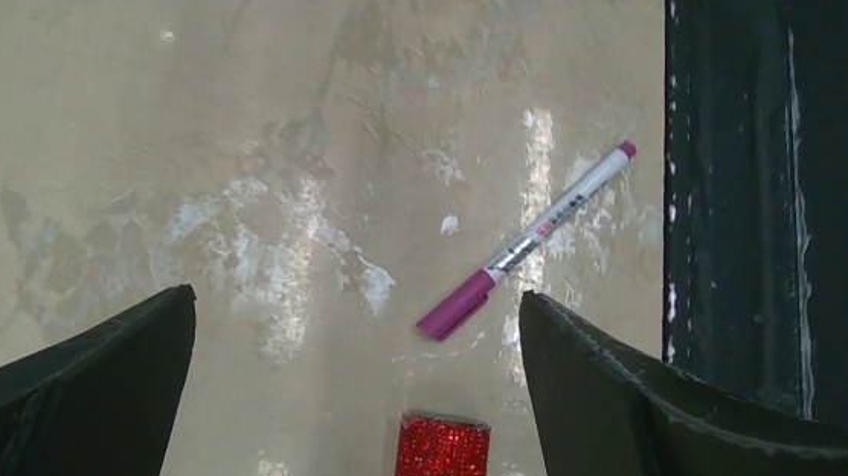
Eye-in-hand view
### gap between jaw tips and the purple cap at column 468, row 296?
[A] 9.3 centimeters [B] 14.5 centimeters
[B]

